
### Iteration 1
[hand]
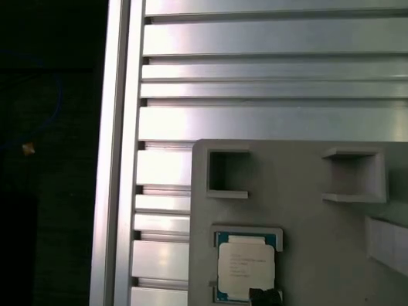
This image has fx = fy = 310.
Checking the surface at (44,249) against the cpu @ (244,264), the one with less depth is the cpu @ (244,264).

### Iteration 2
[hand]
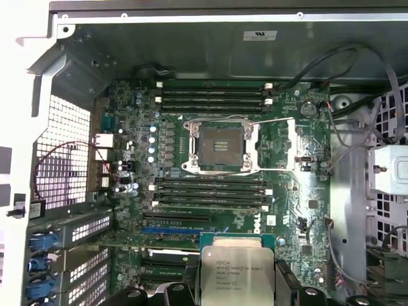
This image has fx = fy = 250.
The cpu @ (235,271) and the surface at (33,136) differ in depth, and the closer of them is the cpu @ (235,271).

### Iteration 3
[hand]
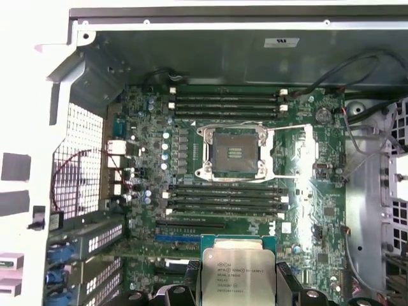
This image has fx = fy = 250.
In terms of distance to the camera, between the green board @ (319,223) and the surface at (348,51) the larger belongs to the green board @ (319,223).
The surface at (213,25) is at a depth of 19 cm.
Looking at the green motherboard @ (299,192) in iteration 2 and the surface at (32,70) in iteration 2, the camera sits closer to the surface at (32,70) in iteration 2.
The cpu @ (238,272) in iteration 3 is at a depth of 14 cm.
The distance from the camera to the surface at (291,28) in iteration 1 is 27 cm.
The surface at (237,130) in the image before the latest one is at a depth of 33 cm.
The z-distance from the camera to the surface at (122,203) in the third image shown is 33 cm.
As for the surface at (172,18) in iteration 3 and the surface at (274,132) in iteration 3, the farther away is the surface at (274,132) in iteration 3.
